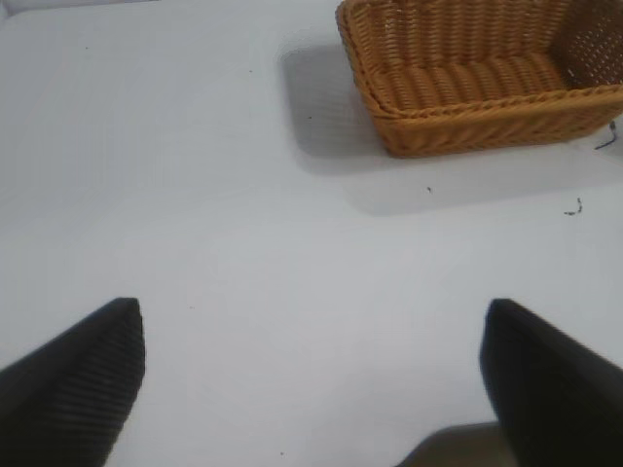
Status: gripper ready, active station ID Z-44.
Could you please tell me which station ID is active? Z-44
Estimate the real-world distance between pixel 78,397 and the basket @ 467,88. I get 47.6 cm.
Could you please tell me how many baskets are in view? There is one basket in view.
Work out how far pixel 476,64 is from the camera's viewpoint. Looks like 52.0 cm.
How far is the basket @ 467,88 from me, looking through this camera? Estimated at 49.7 cm.
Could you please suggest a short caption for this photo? Brown woven basket on white surface
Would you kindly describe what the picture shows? An empty brown woven basket sits on a plain white surface, with dark gripper parts visible at the lower corners.
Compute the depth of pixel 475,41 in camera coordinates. 51.1 cm or so.
